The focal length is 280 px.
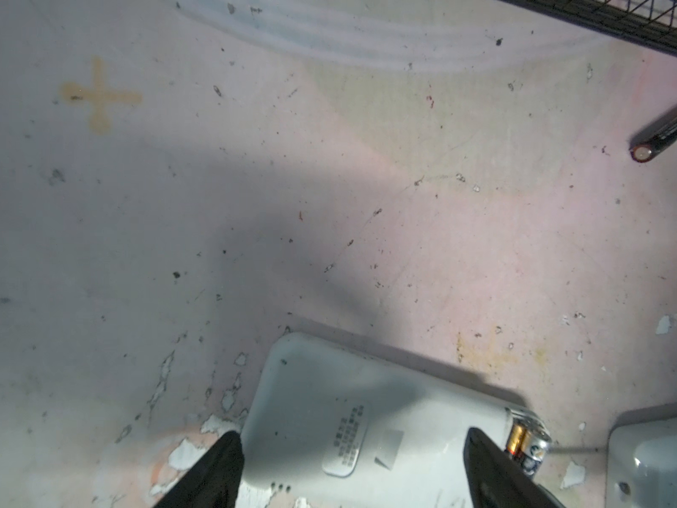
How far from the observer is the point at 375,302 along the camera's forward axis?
0.12 metres

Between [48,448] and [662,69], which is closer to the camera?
[48,448]

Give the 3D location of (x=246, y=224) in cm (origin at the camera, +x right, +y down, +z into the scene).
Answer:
(-3.7, -1.0, 11.6)

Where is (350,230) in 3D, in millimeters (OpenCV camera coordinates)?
(5, -8, 123)

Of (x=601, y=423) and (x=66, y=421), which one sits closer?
(x=66, y=421)

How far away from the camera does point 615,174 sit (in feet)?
0.49

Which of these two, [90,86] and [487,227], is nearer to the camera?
[90,86]

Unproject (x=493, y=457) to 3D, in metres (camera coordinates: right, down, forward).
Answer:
(0.042, 0.051, 0.071)

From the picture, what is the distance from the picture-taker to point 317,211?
0.12 m

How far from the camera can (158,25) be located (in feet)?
0.37

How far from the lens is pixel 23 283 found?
10.3 cm

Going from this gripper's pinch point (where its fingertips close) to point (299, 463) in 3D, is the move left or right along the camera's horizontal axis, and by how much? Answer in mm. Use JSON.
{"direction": "left", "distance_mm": 18}

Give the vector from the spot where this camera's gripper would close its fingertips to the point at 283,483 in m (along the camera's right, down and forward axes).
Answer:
(-0.024, 0.023, 0.013)

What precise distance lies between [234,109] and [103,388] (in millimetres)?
109

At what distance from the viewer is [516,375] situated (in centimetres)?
13.5

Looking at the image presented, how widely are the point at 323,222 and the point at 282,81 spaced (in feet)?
0.18

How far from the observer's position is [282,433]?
10.4 centimetres

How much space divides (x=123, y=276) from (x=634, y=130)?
250 mm

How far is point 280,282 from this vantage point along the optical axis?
11.7 cm

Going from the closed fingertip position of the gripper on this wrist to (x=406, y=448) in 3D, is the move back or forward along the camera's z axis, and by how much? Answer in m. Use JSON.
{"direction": "forward", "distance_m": 0.019}

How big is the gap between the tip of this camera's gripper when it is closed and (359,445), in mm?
21

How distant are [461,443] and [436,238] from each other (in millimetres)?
82

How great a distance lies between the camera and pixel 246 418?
0.11 meters

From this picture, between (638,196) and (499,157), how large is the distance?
0.09 metres

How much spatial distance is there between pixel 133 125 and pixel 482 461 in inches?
6.04
